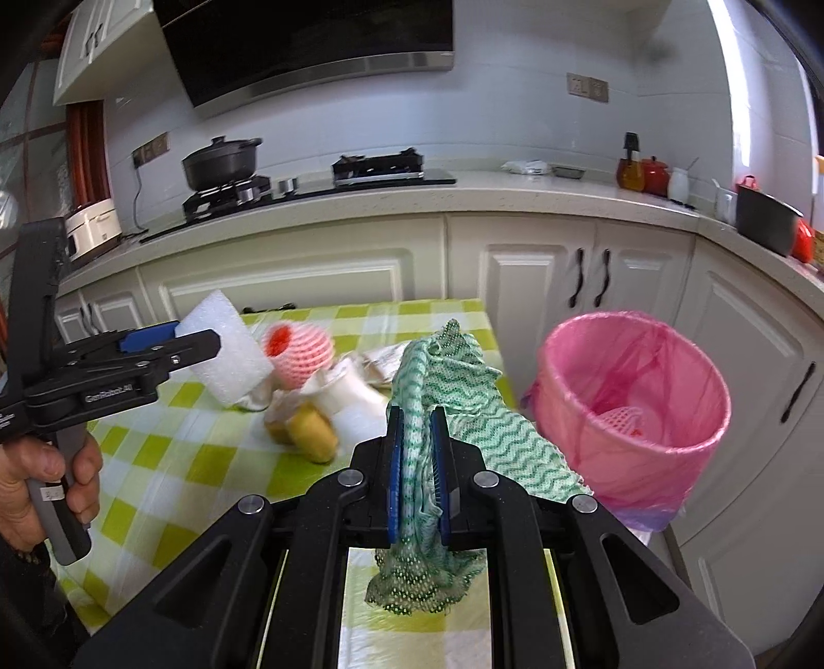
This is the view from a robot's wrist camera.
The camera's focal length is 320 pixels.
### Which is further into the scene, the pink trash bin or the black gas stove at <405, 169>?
The black gas stove

